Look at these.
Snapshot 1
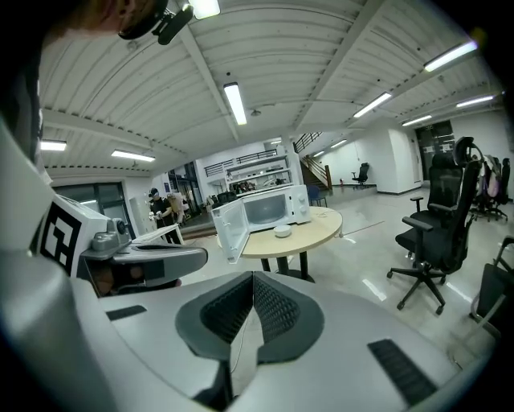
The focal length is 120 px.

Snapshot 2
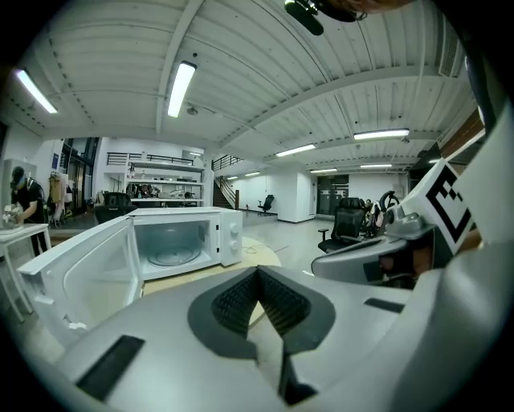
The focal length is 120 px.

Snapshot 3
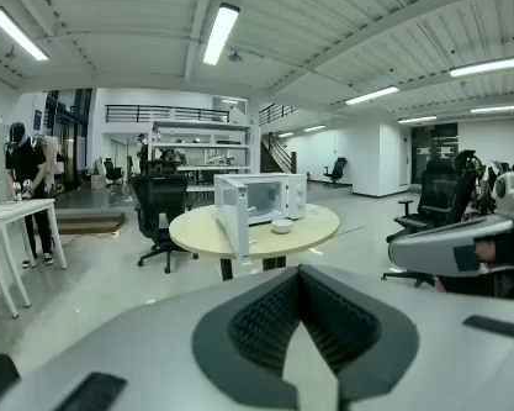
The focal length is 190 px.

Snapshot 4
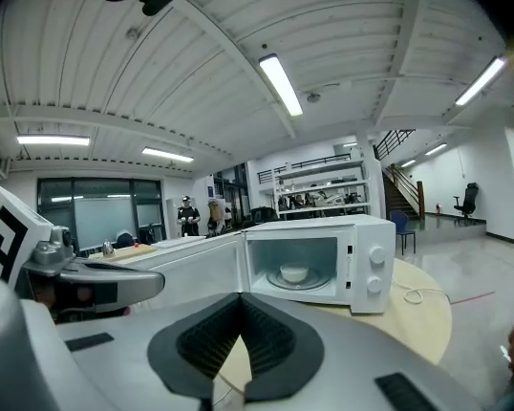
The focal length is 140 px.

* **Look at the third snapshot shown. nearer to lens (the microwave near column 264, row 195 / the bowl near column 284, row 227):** the bowl
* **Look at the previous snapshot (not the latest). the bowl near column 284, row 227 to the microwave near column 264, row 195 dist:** 0.38 meters
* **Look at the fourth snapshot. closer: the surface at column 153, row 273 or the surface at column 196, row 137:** the surface at column 153, row 273
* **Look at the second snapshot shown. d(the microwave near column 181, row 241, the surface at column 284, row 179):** 5.17 meters
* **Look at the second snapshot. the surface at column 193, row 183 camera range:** 3.01 meters
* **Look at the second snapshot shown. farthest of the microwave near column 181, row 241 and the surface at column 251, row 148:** the surface at column 251, row 148
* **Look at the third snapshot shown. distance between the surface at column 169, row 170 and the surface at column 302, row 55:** 2.74 meters
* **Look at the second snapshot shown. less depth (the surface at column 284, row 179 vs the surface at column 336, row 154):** the surface at column 336, row 154
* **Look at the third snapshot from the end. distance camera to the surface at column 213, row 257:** 0.51 meters
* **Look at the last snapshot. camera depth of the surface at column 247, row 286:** 0.46 meters
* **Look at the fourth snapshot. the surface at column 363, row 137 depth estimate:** 2.86 meters
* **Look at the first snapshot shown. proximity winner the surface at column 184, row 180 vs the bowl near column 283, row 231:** the bowl near column 283, row 231
